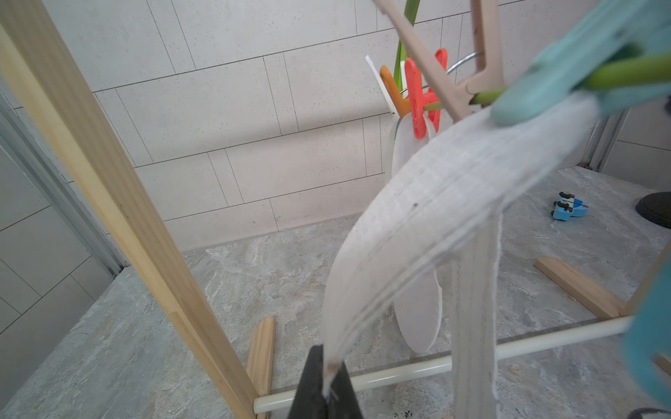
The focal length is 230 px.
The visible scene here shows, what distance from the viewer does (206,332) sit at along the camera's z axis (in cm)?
18.2

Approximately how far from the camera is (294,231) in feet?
1.742

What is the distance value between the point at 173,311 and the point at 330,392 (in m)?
0.141

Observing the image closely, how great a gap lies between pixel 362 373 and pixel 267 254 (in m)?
0.287

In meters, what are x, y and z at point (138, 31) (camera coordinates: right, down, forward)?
(-0.311, -0.294, 0.390)

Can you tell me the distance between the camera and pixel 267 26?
40.2 cm

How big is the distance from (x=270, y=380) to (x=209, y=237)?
391mm

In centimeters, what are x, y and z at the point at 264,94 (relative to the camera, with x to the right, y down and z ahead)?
(-11.8, -22.2, 44.6)

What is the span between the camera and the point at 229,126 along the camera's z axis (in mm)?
464

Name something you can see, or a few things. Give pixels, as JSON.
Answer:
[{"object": "white grey-striped insole", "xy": [435, 218]}]

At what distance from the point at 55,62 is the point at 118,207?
0.065m

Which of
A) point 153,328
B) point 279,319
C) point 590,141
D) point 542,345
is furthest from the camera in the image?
point 590,141

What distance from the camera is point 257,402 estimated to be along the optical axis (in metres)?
0.240

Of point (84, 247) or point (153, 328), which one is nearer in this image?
point (153, 328)

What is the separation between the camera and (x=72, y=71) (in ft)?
0.372

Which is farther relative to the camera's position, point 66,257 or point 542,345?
point 66,257

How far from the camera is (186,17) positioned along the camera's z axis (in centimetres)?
38.7

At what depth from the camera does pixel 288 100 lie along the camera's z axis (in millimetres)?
454
